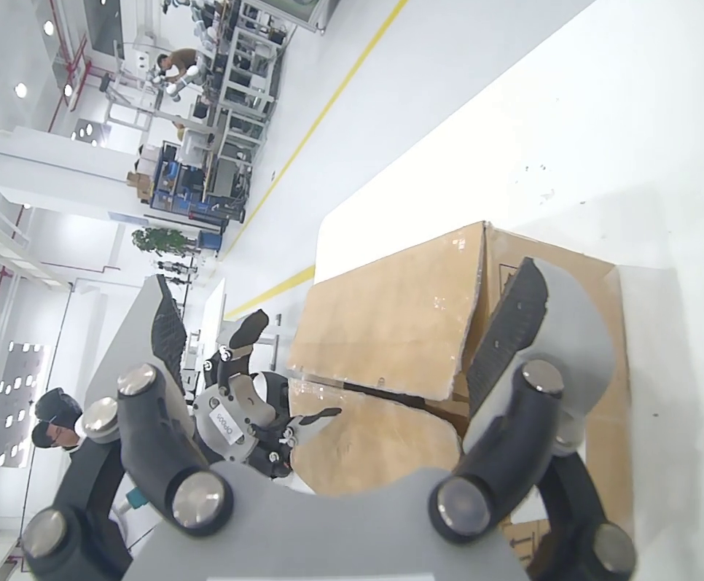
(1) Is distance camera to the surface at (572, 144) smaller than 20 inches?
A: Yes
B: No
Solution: A
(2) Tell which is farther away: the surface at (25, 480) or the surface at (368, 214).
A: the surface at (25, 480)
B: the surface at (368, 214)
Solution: A
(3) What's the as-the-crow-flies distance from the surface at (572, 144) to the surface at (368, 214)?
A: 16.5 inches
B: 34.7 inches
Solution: A
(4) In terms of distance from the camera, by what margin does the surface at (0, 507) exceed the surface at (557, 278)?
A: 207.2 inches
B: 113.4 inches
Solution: A
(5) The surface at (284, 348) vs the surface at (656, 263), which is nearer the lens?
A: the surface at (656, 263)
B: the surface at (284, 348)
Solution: A
